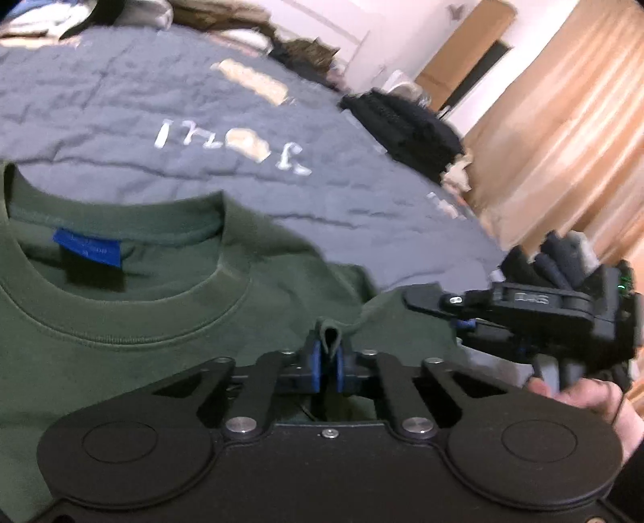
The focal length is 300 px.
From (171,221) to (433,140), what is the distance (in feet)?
2.44

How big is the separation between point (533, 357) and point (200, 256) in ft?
0.81

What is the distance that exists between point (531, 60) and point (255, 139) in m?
1.91

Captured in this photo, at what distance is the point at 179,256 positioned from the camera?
15.8 cm

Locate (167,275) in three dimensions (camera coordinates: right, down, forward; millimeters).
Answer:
(-88, 5, 145)

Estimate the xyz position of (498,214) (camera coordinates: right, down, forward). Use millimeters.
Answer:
(891, -273, 1405)

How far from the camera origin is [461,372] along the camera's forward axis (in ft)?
0.28

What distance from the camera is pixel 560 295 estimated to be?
0.498 feet

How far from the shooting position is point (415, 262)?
35.3 cm

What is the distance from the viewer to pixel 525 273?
0.44 m

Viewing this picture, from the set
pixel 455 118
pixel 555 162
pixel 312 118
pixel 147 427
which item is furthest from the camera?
pixel 455 118

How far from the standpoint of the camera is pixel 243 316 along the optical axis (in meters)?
0.16

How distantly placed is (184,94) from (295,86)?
21.04 inches

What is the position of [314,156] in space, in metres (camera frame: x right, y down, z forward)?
(-0.022, -0.156, 0.409)

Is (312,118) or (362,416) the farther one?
(312,118)

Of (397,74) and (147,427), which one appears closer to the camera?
(147,427)

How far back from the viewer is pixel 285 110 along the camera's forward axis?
521mm

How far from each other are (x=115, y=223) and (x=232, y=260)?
7.6cm

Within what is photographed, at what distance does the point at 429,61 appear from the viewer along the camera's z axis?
66.98 inches

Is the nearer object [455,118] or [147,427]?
[147,427]

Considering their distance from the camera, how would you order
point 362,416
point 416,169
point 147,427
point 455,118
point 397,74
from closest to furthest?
point 147,427
point 362,416
point 416,169
point 397,74
point 455,118

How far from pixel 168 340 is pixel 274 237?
0.325 feet

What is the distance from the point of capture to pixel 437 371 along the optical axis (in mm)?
87
